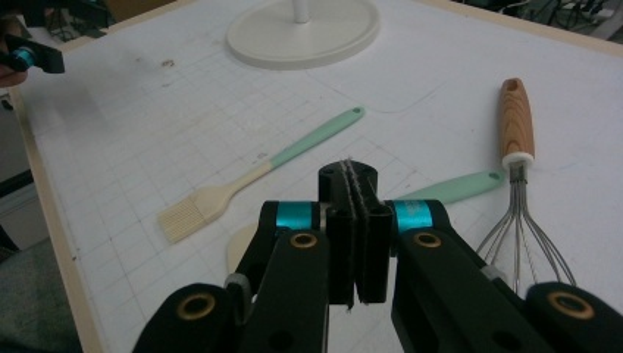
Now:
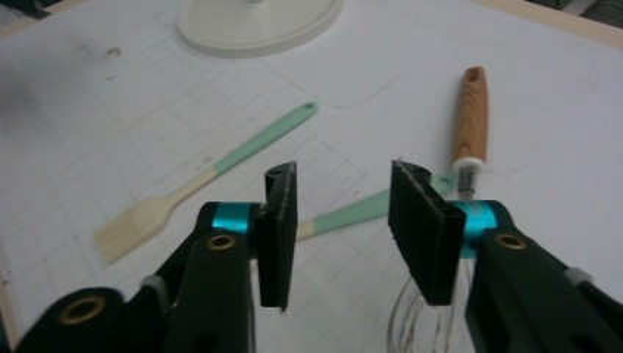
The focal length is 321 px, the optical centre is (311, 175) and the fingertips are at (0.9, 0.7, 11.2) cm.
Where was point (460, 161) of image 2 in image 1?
[510, 156]
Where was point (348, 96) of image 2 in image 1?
[393, 103]
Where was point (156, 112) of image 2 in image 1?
[210, 114]
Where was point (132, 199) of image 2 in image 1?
[192, 188]
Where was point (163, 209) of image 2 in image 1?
[223, 197]
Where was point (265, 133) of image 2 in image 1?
[317, 132]
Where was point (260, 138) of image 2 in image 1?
[313, 137]
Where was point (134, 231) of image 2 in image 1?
[195, 216]
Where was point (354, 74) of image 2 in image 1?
[397, 84]
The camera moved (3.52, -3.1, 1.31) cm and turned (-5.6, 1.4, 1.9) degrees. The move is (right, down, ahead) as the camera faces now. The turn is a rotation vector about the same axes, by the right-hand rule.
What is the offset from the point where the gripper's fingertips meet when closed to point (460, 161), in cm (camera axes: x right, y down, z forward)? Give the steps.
Match in image 1: (510, 156)
Lens distortion: small
Without the rotation = (510, 156) rotated by (5.6, -1.4, -1.9) degrees = (500, 118)
Disparity in y = 118 - 161 = -43 px
Pixels from centre = 118 - 175 = -57 px
Depth = (focal length * move down - pixels from centre * move ahead) / disparity = (321 * (-3.1) - (-57) * 1.31) / (-43) = (-995.1 - (-74.67)) / (-43) = -920.43 / (-43) = 21.4 cm
Right of the camera = (x - centre x) * depth / focal length = (460 - 311) * 21.4 / 321 = 9.9 cm
Down from the camera = (y - centre y) * depth / focal length = (161 - 175) * 21.4 / 321 = -0.9 cm
From the fingertips = (right, down, depth) - fingertips = (9.9, -0.9, 21.4) - (0.9, 0.7, 11.2) = (9.0, -1.6, 10.2) cm
Would closing now pinch that exact spot? no
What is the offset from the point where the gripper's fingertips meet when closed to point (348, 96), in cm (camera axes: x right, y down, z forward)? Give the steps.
Match in image 1: (393, 103)
Lens distortion: small
Without the rotation = (393, 103) rotated by (5.6, -1.4, -1.9) degrees = (384, 67)
Disparity in x = 384 - 348 = 36 px
Pixels from centre = 384 - 311 = 73 px
Depth = (focal length * move right - pixels from centre * move ahead) / disparity = (321 * 3.52 - 73 * 1.31) / 36 = (1129.92 - 95.63) / 36 = 1034.29 / 36 = 28.7 cm
Right of the camera = (x - centre x) * depth / focal length = (348 - 311) * 28.7 / 321 = 3.3 cm
Down from the camera = (y - centre y) * depth / focal length = (96 - 175) * 28.7 / 321 = -7.1 cm
From the fingertips = (right, down, depth) - fingertips = (3.3, -7.1, 28.7) - (0.9, 0.7, 11.2) = (2.4, -7.8, 17.5) cm
Would closing now pinch that exact spot? no
